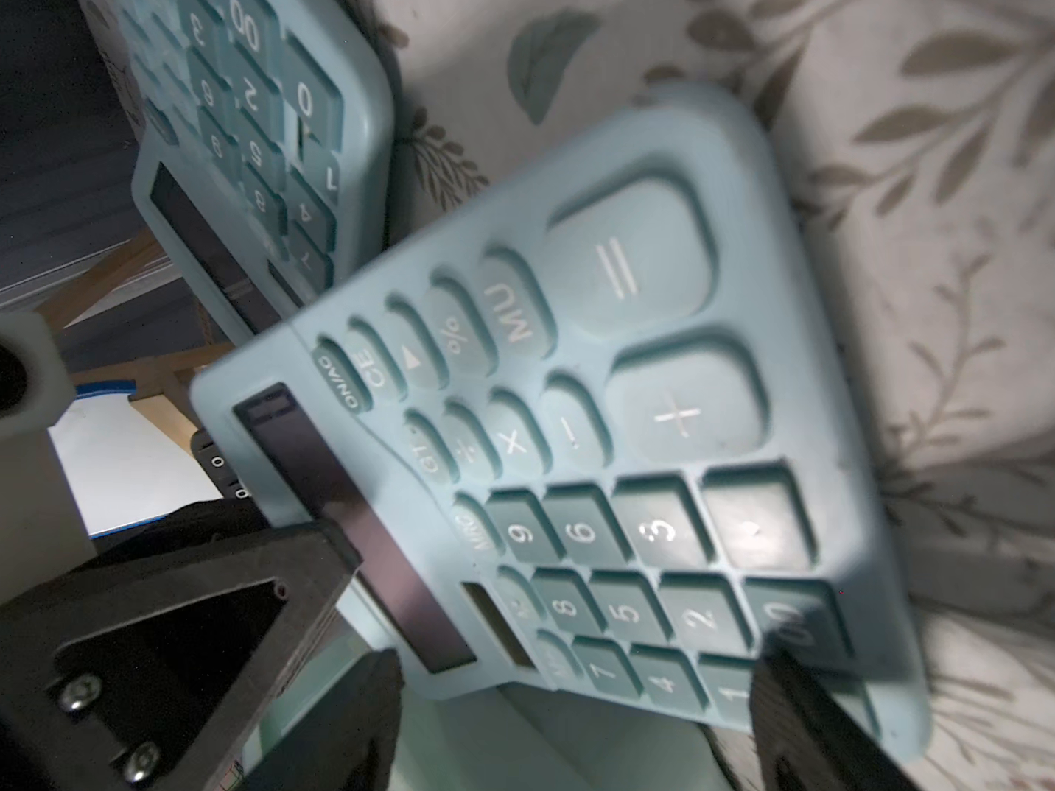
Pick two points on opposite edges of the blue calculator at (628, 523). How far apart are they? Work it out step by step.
Actual span ≈ 10.7 cm
Edges: (445, 217), (748, 723)
Span in the image = √((748 - 445)² + (723 - 217)²) = 590 px
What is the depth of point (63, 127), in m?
0.402
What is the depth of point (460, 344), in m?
0.088
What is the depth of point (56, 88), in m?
0.368
